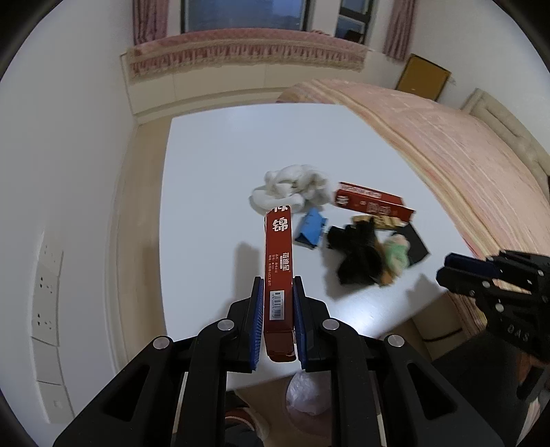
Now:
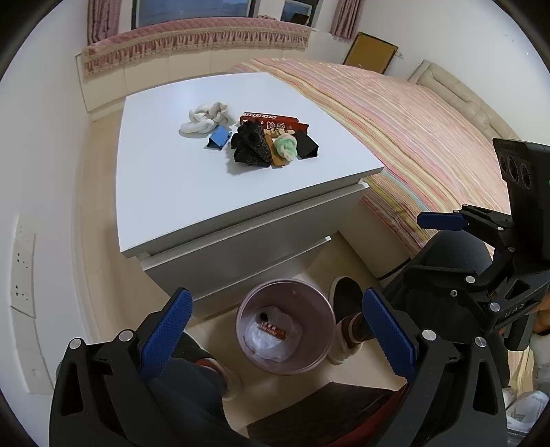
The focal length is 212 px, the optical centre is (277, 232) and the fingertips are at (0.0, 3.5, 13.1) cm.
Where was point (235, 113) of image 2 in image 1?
[330, 186]
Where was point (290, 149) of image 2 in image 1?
[402, 259]
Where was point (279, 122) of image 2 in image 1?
[383, 205]
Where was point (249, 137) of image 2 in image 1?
[365, 251]
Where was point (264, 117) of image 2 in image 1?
[366, 194]
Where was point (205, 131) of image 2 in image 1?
[290, 211]
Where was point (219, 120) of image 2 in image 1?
[312, 197]
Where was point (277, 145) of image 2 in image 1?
[387, 252]
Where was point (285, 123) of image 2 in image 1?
[390, 207]
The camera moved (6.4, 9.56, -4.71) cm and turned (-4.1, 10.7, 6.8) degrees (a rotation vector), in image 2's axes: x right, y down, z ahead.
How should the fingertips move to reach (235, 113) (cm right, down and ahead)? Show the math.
Same point in image 1: (330, 186)
Lens distortion: too large to triangulate
Estimated depth: about 27.8 cm
Right of the camera: about -6.3 cm
Down from the camera: about -17.9 cm
From the fingertips = (right, down, depth) - fingertips = (-6.3, -17.9, 27.8) - (0.0, 3.5, 13.1) = (-6.3, -21.4, 14.7) cm
Between the fingers? no
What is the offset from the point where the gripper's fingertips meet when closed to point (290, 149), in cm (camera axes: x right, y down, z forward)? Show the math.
Same point in image 1: (402, 259)
Lens distortion: too large to triangulate
Estimated depth: about 23.0 cm
Right of the camera: about 1.5 cm
Down from the camera: about -9.6 cm
From the fingertips = (right, down, depth) - fingertips = (1.5, -9.6, 23.0) - (0.0, 3.5, 13.1) = (1.5, -13.1, 9.9) cm
Between the fingers? no
